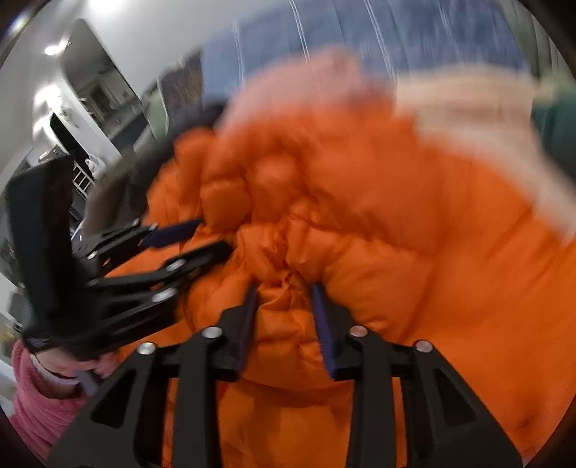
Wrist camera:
camera range to the spot at pixel (187,75) (inches): 36.5
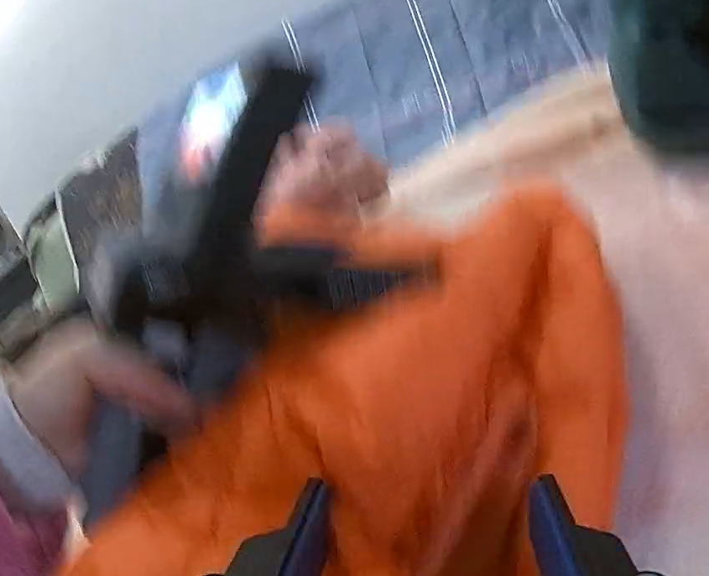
camera range to the spot at pixel (534,115) (inches): 27.9
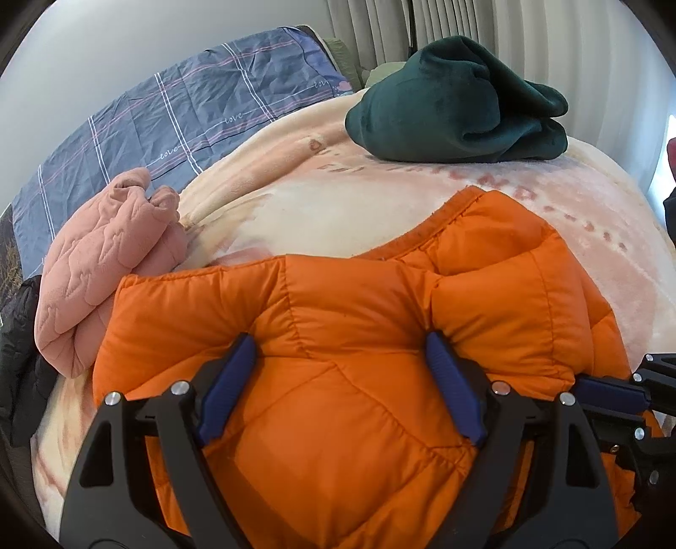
camera range to the spot at pixel (252,86) (inches): 29.2
